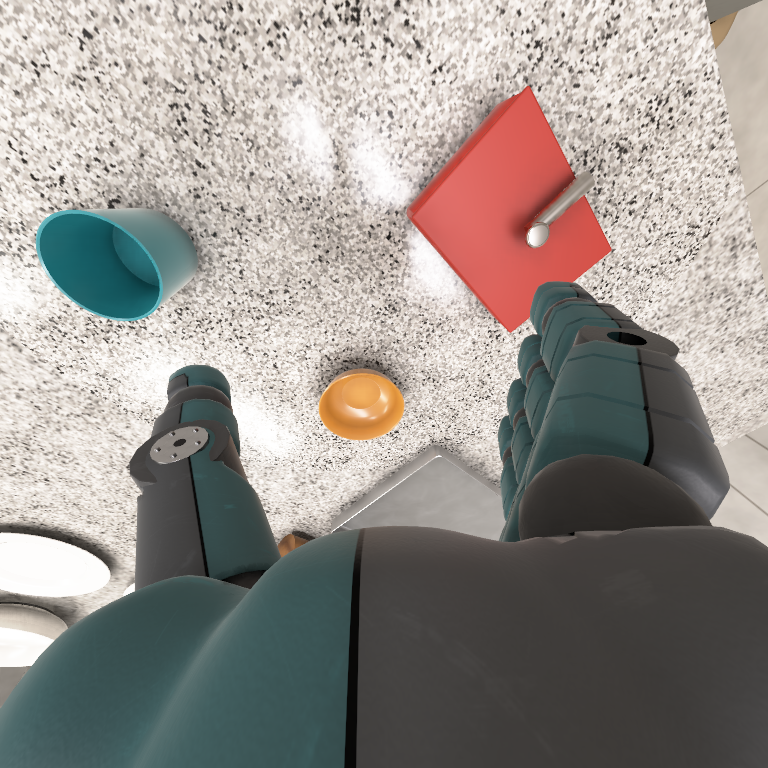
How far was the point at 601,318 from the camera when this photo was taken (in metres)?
0.102

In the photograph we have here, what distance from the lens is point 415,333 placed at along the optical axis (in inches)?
16.30

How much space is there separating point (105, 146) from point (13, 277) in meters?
0.189

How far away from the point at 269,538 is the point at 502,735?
84 millimetres

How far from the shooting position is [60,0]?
0.229 metres

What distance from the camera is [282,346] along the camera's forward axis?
406mm

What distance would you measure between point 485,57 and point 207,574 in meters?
0.411

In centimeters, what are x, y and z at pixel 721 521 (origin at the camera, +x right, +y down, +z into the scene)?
(141.2, 57.5, 126.0)

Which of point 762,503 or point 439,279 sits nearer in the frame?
point 439,279

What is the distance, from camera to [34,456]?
47.2 centimetres

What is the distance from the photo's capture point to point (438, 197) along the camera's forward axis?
27.8 cm

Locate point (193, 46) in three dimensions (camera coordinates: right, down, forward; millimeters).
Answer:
(-157, -279, 249)

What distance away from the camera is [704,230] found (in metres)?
0.372

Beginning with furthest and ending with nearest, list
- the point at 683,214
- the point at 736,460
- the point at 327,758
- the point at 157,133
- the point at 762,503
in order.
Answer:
the point at 736,460 > the point at 762,503 > the point at 683,214 > the point at 157,133 > the point at 327,758

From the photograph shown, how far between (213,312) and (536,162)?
379 millimetres

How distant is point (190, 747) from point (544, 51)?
0.437 meters

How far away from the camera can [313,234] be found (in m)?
0.334

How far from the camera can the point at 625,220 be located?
357mm

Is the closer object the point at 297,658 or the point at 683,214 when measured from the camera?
the point at 297,658

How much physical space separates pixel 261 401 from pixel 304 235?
245mm

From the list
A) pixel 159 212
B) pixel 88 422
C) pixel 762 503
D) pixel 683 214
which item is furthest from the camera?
pixel 762 503

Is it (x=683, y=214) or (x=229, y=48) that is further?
(x=683, y=214)

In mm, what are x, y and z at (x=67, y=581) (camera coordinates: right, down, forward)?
(-697, 435, 663)
